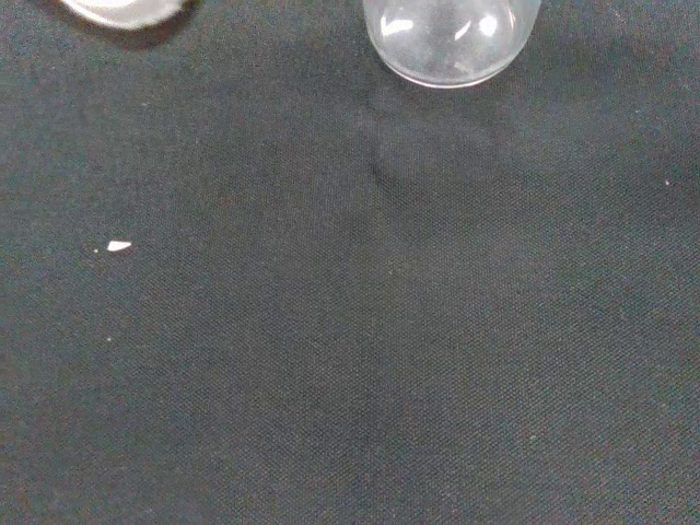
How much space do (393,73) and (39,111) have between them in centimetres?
10.6

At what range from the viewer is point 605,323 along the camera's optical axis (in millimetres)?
169

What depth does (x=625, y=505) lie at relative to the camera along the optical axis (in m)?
0.153

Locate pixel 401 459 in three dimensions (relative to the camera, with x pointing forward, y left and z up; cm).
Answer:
(16.0, -1.2, -4.7)

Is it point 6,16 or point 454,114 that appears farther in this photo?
point 6,16

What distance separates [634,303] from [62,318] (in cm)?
14.8

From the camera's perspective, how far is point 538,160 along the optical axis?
18.6 cm

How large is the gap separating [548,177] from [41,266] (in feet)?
0.461

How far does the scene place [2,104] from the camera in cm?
20.3

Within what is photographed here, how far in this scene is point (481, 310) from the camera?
172 mm

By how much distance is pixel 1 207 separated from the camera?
190 millimetres

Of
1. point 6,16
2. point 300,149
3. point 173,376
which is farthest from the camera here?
point 6,16

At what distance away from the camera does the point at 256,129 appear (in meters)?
0.195

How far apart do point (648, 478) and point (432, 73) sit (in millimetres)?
120

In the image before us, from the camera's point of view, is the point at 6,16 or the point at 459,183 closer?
the point at 459,183

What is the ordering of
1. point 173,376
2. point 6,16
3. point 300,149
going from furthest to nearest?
point 6,16 > point 300,149 > point 173,376

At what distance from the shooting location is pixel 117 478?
16.2 centimetres

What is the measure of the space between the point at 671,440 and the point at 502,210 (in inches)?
2.73

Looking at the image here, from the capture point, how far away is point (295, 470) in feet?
0.525

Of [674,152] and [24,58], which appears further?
[24,58]

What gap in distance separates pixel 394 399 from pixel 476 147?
0.075m

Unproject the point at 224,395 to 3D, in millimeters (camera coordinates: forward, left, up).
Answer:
(168, 32, -33)

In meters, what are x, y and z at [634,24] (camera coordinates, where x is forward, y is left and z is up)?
(0.200, -0.083, 0.071)
